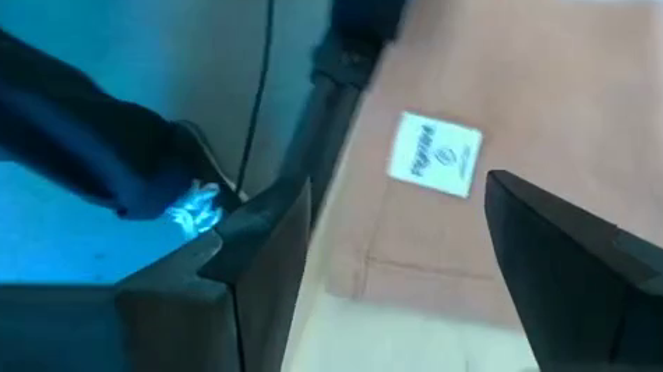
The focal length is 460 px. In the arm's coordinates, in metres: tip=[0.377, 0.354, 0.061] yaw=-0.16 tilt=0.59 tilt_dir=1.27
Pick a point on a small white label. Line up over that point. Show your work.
Small white label: pixel (434, 155)
Going straight down, the gripper lands at: (376, 209)
Error right in the image ≈ 0.022 m
Error up in the image ≈ 0.020 m
Image right, in the arm's axes = (cos(yaw), sin(yaw)) = (cos(-0.16), sin(-0.16)) = (0.987, -0.159)
Image up, in the arm's axes = (-sin(yaw), cos(yaw)) = (0.159, 0.987)
Move = error right × image right + error up × image up = 0.022 × (0.987, -0.159) + 0.020 × (0.159, 0.987) = (0.025, 0.016) m
Goal = tip + move = (0.377, 0.354) + (0.025, 0.016) = (0.402, 0.370) m
Distance to move = √(0.025² + 0.016²) = 0.030 m
Already lined up (within 0.02 m)? 0.030 ≥ 0.02, so no
